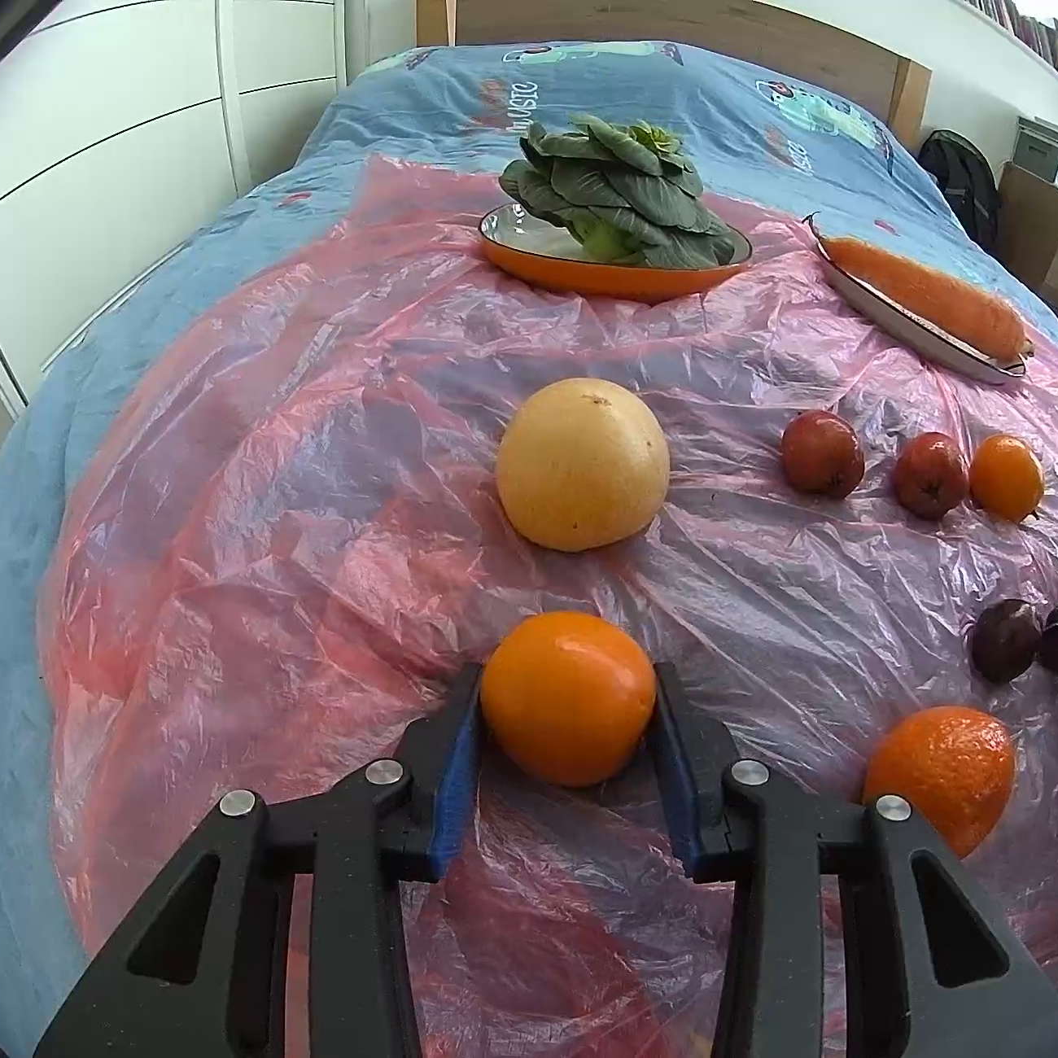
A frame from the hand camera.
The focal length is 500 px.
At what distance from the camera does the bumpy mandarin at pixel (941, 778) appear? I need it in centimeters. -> 8.0 cm
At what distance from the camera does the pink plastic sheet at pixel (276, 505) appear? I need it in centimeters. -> 12.4 cm
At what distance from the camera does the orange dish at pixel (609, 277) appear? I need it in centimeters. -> 22.0 cm
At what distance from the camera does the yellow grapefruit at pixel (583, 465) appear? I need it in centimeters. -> 12.8 cm
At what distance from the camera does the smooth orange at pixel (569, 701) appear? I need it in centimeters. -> 9.3 cm
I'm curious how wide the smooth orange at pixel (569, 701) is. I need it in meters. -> 0.036 m
